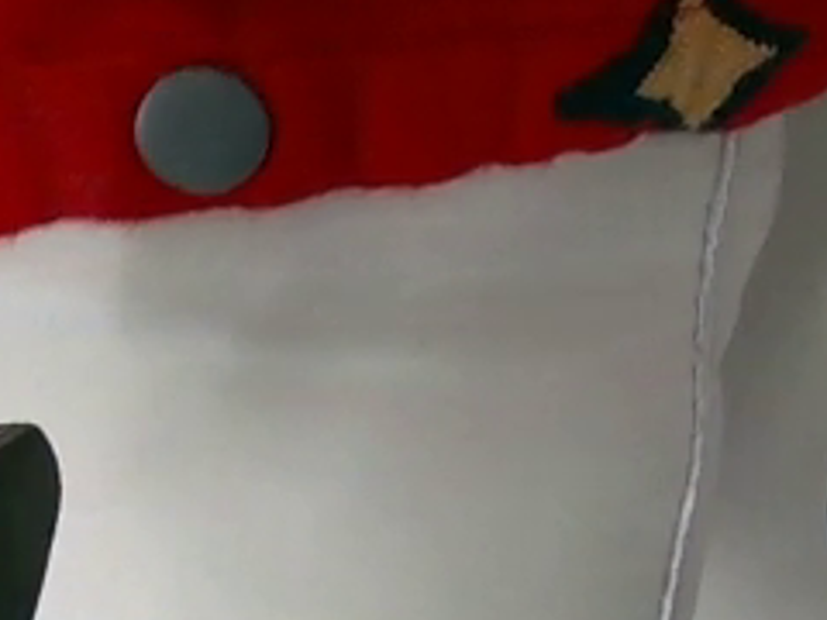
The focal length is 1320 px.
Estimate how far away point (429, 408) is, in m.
0.183
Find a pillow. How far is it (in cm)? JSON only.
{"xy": [339, 490], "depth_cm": 18.8}
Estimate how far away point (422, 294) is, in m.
0.171
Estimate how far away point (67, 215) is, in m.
0.147
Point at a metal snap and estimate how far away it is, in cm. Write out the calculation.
Location: (205, 129)
Opposite edges: (136, 130), (270, 130)
Size in pixels = 270 − 136 = 134 px
Real size ≈ 1.4 cm
Distance from the camera = focal length × real size ÷ size in pixels = 1320 × 1.4 ÷ 134 = 13.8 cm
